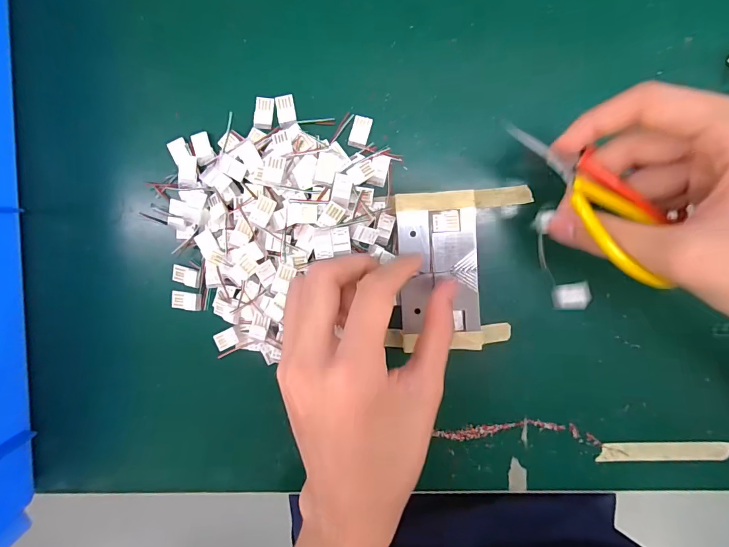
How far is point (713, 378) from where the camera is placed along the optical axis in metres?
0.260

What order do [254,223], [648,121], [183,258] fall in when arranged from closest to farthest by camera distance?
[648,121] → [254,223] → [183,258]

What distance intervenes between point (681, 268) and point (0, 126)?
14.78 inches

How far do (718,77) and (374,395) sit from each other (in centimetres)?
29.1

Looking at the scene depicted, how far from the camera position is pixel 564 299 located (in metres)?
0.247

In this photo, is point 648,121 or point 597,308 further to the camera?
point 597,308

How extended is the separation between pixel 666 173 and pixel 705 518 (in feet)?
4.690

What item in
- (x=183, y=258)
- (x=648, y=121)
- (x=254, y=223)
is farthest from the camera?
(x=183, y=258)

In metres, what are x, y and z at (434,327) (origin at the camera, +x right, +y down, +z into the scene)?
(0.037, 0.028, 0.214)

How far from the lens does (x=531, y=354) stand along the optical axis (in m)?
0.265

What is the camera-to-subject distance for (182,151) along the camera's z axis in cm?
25.4

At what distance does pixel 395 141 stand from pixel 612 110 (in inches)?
4.74

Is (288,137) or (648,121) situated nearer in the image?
(648,121)

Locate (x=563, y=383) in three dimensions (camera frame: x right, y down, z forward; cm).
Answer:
(13.1, 7.1, 26.5)

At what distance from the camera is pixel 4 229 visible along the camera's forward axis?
0.816ft

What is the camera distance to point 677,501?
3.922 ft

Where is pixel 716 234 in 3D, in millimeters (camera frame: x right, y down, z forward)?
(138, -16, 153)

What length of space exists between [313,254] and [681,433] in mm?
268

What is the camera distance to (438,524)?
0.312 meters

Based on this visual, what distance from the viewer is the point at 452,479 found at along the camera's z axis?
279mm

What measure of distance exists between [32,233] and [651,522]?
1649 mm

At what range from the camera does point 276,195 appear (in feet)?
0.803

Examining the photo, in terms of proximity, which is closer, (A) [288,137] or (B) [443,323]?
(B) [443,323]
